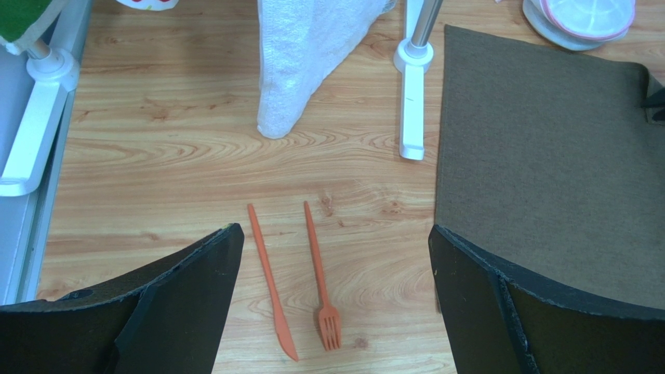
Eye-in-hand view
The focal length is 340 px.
Determine if the white towel seen at (294, 58) is positioned left of the end effector. Write 1 for yes and 0 for no. Answer: 1
Please say distance from gripper finger tip until the fork seen at (329, 315). Report lengths in centimeters. Answer: 25.9
Say whether the thin orange plastic knife is less than 60 cm from the pincer tips. Write 1 for yes and 0 for no. Answer: 1
What is the projected distance from the fingertips to the white towel seen at (294, 58) along the approach direction, in centimeters? Answer: 21.0
